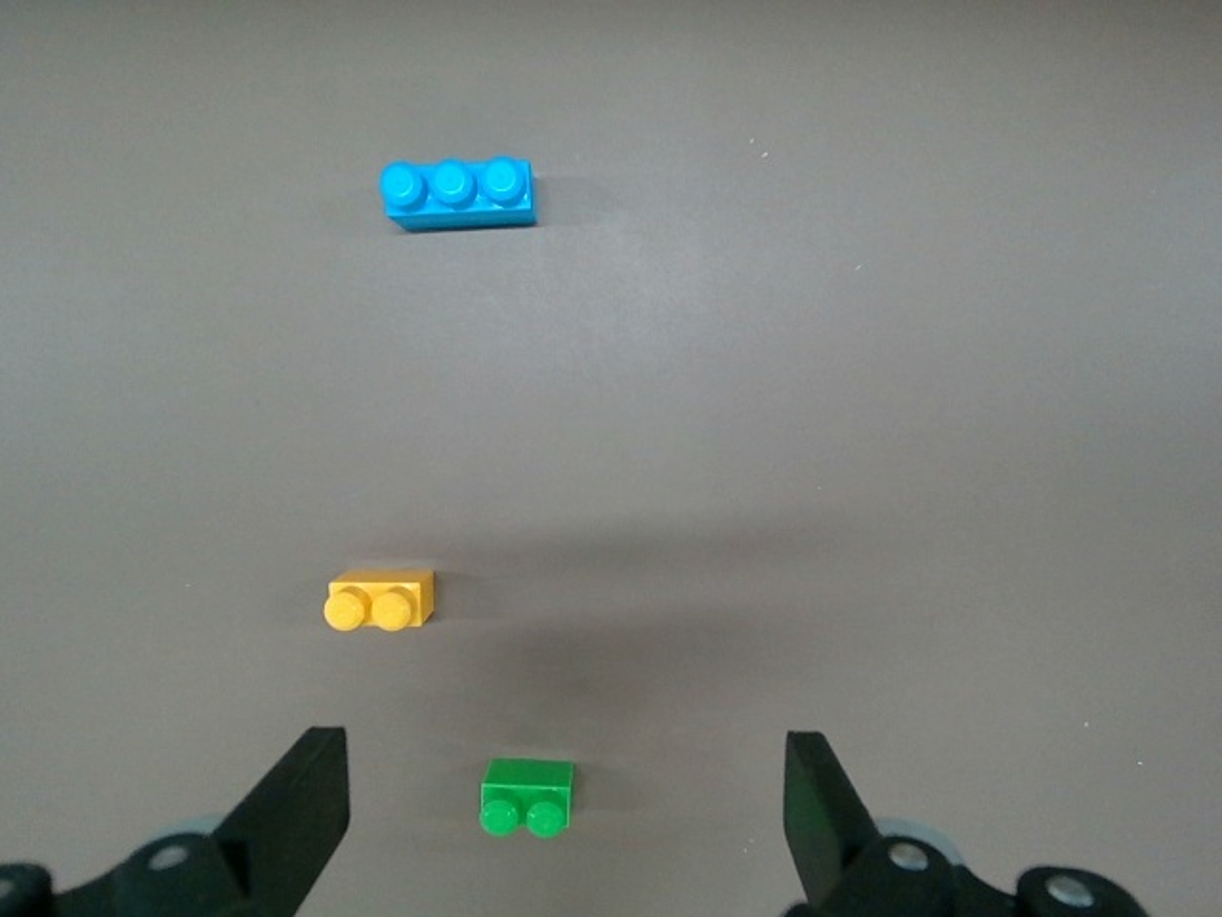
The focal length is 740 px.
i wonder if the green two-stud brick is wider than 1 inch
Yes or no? yes
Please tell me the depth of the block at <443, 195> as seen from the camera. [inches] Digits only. 18.2
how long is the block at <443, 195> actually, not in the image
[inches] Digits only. 3.7
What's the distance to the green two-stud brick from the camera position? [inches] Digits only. 20.4
